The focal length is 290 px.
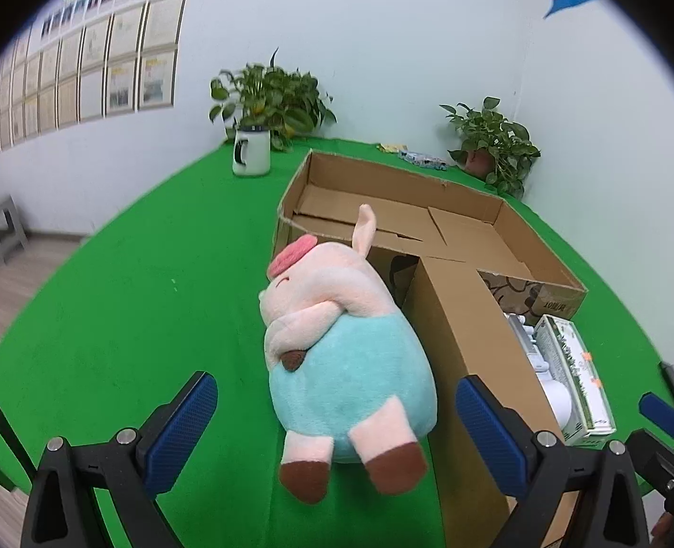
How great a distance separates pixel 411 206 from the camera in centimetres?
55.7

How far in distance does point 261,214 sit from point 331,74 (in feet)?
3.163

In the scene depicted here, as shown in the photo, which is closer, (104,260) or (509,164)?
(104,260)

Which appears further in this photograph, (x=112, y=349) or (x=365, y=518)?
(x=112, y=349)

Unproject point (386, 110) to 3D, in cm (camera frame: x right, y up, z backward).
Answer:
(21.3, 71.4, -111.1)

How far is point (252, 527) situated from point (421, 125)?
1.374 m

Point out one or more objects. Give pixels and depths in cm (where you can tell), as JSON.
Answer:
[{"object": "long narrow cardboard box", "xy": [482, 332], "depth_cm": 17.6}, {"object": "pink plush pig", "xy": [337, 354]}, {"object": "green table", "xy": [142, 302], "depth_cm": 24.2}, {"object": "white mug", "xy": [251, 149], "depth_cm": 55.4}]

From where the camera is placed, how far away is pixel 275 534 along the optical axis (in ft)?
0.370

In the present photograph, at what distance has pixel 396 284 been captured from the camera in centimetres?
25.9

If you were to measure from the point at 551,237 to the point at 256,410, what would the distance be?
0.928 m

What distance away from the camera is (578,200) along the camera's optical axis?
2.301ft

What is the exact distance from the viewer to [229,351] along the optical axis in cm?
22.0

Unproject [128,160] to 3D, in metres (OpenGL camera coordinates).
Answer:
(-1.134, 0.634, -1.201)

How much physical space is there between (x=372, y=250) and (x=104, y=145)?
176.9 cm

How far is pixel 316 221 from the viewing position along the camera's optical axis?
42.6cm

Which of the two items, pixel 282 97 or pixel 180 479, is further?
pixel 282 97

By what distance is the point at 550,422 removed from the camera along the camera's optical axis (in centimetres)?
11.8

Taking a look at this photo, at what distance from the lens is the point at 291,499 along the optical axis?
134 millimetres
